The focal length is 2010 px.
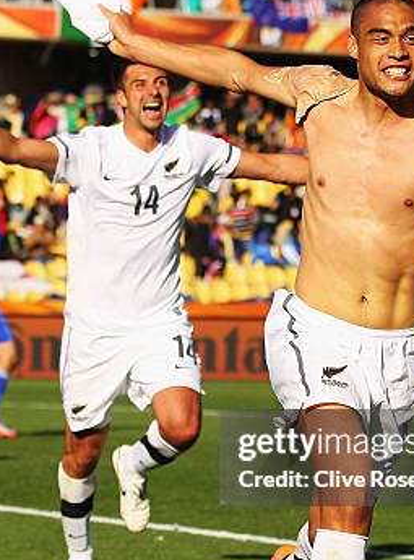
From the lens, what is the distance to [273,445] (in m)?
12.8

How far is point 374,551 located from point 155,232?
314 centimetres

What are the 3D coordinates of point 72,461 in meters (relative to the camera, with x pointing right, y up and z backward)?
(-0.69, -0.93, -10.33)

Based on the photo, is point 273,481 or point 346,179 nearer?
point 346,179

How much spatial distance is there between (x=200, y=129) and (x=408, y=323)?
92.6ft

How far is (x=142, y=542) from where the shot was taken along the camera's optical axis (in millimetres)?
12833

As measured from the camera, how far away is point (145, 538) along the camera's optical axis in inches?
515

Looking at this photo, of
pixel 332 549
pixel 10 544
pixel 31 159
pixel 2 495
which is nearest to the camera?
pixel 332 549

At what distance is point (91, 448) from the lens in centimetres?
1026

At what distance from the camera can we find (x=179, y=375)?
10200 mm

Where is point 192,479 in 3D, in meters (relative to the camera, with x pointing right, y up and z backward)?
(-0.13, -1.71, -17.19)

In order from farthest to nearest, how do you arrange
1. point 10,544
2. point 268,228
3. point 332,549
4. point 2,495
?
1. point 268,228
2. point 2,495
3. point 10,544
4. point 332,549

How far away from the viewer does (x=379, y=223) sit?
694cm

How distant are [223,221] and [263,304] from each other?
3.02 meters

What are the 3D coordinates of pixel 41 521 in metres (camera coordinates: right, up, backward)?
(-1.14, -1.67, -13.88)

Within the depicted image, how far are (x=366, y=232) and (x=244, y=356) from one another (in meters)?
22.9

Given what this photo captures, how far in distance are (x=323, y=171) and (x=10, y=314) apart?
21.9 meters

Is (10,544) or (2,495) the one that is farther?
(2,495)

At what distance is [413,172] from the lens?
6.88 m

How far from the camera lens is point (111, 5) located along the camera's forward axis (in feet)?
24.6

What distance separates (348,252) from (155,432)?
3441 millimetres

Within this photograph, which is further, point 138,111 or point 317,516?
point 138,111

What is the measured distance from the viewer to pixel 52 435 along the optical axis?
21291 millimetres
